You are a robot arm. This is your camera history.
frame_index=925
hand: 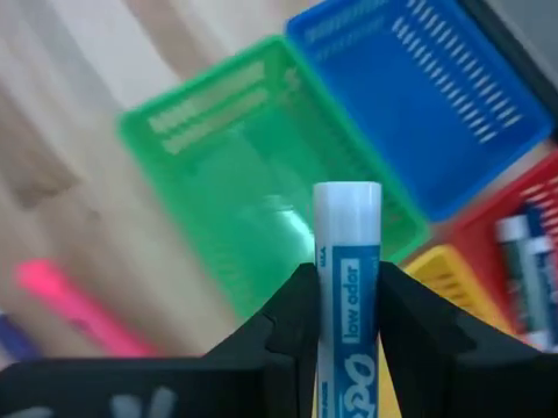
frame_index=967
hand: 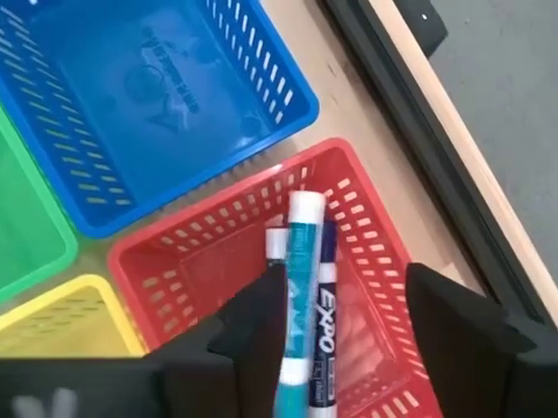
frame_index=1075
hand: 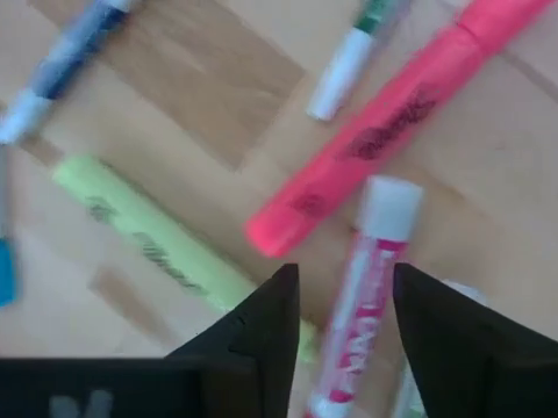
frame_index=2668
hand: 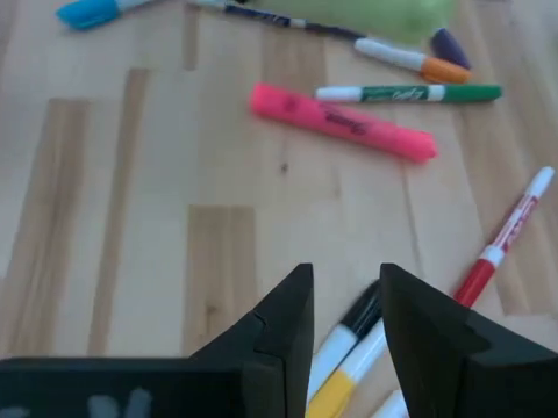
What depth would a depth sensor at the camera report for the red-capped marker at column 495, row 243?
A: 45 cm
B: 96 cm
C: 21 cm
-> C: 21 cm
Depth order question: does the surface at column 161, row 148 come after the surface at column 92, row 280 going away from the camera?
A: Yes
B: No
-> A: Yes
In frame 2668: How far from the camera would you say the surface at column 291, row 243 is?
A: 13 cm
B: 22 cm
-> B: 22 cm
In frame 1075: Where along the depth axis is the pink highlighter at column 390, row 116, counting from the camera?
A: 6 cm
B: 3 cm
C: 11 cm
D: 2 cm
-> C: 11 cm
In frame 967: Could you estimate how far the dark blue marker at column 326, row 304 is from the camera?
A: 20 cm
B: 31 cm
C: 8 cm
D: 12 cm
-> A: 20 cm
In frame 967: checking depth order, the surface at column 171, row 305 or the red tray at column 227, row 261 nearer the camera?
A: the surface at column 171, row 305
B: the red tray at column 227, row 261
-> A: the surface at column 171, row 305
